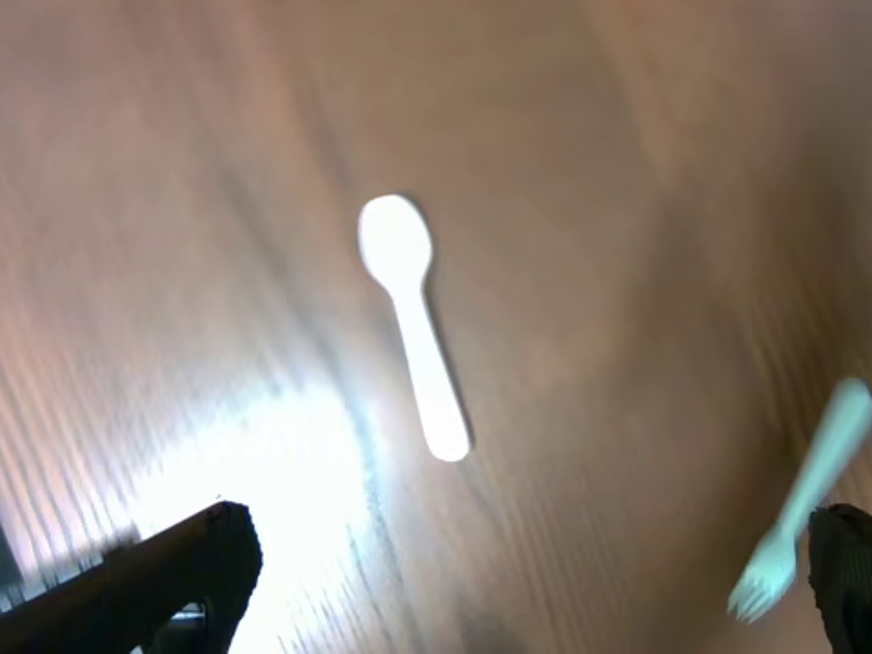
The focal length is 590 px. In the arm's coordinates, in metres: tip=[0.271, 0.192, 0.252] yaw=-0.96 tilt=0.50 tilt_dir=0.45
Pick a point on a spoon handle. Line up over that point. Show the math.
Spoon handle: at (440, 415)
Going straight down, the gripper lands at: (484, 399)
Error right in the picture: about -0.026 m
Error up in the picture: about -0.009 m
Picture right, in the arm's axes = (cos(yaw), sin(yaw)) = (cos(-0.96), sin(-0.96)) = (0.574, -0.819)
Picture up, in the arm's axes = (-sin(yaw), cos(yaw)) = (0.819, 0.574)
Move = error right * picture right + error up * picture up = -0.026 * (0.574, -0.819) + (-0.009) * (0.819, 0.574) = (-0.022, 0.016) m
Goal = tip + move = (0.271, 0.192) + (-0.022, 0.016) = (0.249, 0.208) m
Length of the move = sqrt((-0.022)^2 + 0.016^2) = 0.027 m
Lined up to begin with (within 0.02 m)? 0.027 >= 0.02, so no
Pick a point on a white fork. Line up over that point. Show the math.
White fork: at (843, 427)
Going straight down, the gripper lands at: (484, 399)
Error right in the picture: about 0.228 m
Error up in the picture: about -0.017 m
Picture right, in the arm's axes = (cos(yaw), sin(yaw)) = (cos(-0.96), sin(-0.96)) = (0.574, -0.819)
Picture up, in the arm's axes = (-sin(yaw), cos(yaw)) = (0.819, 0.574)
Move = error right * picture right + error up * picture up = 0.228 * (0.574, -0.819) + (-0.017) * (0.819, 0.574) = (0.117, -0.196) m
Goal = tip + move = (0.271, 0.192) + (0.117, -0.196) = (0.388, -0.004) m
Length of the move = sqrt(0.117^2 + (-0.196)^2) = 0.228 m
Lined up to begin with (within 0.02 m)? 0.228 >= 0.02, so no
